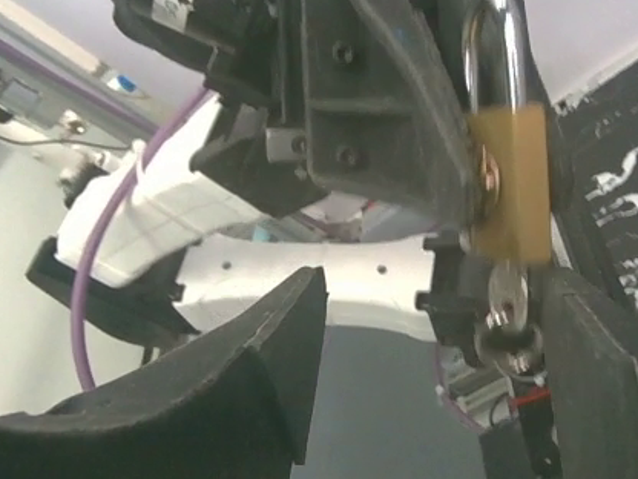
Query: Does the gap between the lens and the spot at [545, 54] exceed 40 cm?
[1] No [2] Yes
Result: [2]
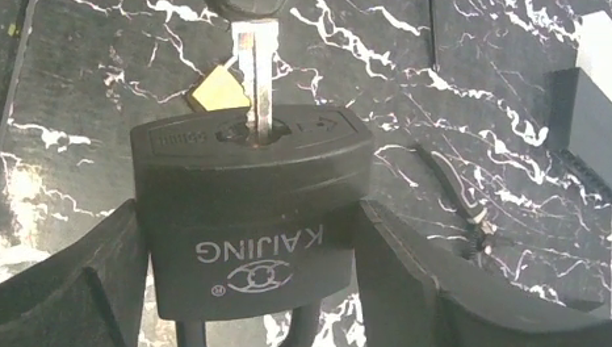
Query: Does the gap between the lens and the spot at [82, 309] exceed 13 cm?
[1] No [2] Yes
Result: [1]
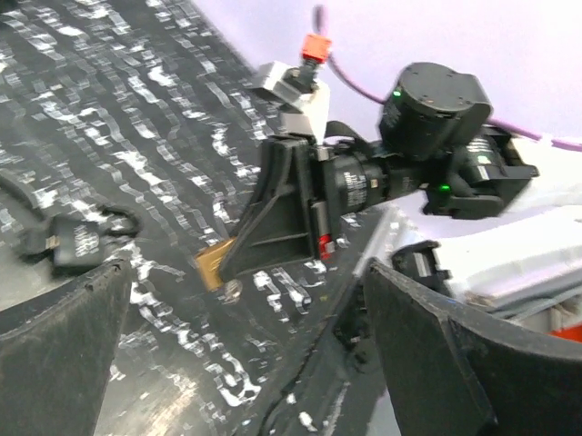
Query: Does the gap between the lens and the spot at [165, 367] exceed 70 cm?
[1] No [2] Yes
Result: [1]
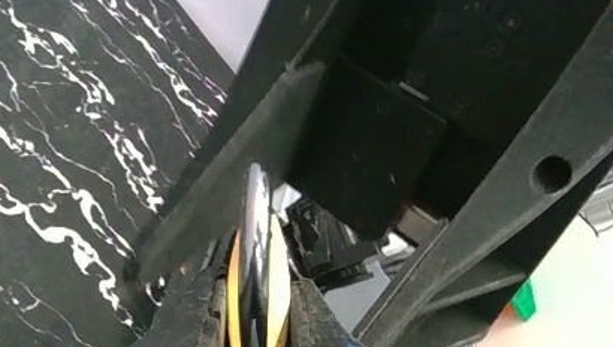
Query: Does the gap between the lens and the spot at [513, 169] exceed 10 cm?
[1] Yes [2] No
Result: [1]
